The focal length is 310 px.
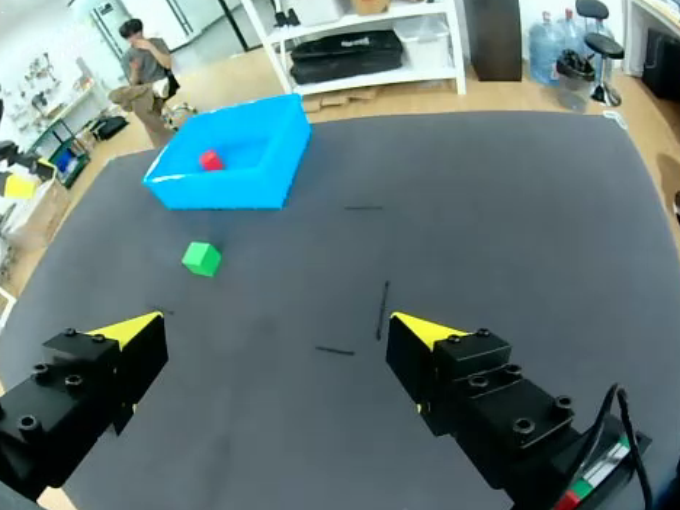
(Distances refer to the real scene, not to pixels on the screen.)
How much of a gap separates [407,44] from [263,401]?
176.3cm

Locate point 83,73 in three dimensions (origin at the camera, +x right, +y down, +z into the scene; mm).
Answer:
(-3791, -2663, 2796)

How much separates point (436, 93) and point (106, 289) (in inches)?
72.60

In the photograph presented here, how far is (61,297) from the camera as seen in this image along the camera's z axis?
0.40 metres

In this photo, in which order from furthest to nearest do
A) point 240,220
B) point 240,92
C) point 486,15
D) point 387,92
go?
1. point 240,92
2. point 387,92
3. point 486,15
4. point 240,220

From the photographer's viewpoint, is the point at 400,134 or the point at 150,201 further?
the point at 150,201

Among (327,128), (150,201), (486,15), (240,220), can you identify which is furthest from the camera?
(486,15)

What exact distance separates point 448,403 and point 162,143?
256.1 centimetres

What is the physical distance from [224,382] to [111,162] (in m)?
0.75

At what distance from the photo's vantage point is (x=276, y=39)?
142.3 centimetres

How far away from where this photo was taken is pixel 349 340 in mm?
272

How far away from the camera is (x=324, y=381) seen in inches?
10.04

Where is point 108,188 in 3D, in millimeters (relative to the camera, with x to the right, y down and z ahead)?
(-550, -146, 571)

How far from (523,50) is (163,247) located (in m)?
2.28

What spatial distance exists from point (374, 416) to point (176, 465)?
0.20 metres

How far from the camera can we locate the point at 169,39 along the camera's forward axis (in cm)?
283.6

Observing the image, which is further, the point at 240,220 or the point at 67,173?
the point at 67,173

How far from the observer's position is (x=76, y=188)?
2.47m

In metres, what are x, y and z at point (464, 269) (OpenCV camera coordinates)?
(0.119, 0.017, 0.278)

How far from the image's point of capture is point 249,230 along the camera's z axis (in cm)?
37.9

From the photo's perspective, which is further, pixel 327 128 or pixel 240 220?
pixel 327 128

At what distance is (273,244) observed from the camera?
13.99 inches

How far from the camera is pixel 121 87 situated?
1681mm
